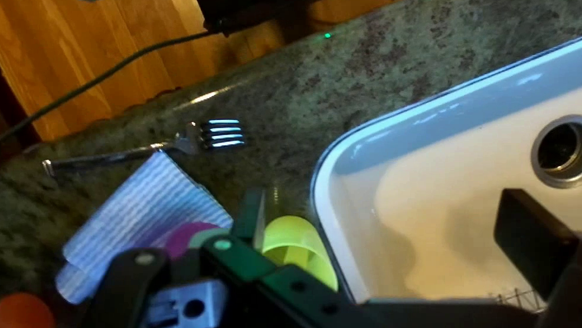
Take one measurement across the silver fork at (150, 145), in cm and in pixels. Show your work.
Real span ≈ 19.1 cm
Endpoints: (43, 167), (241, 128)
Apparent span = √((241 − 43)² + (167 − 128)²) = 202 px
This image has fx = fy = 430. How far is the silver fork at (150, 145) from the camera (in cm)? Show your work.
Distance = focal length × real span ÷ apparent span = 430 × 19.1 ÷ 202 = 40.7 cm
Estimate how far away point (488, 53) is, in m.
0.387
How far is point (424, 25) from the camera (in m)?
0.380
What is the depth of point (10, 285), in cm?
44.3
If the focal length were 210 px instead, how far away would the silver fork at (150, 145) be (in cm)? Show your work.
Distance = focal length × real span ÷ apparent span = 210 × 19.1 ÷ 202 = 19.9 cm
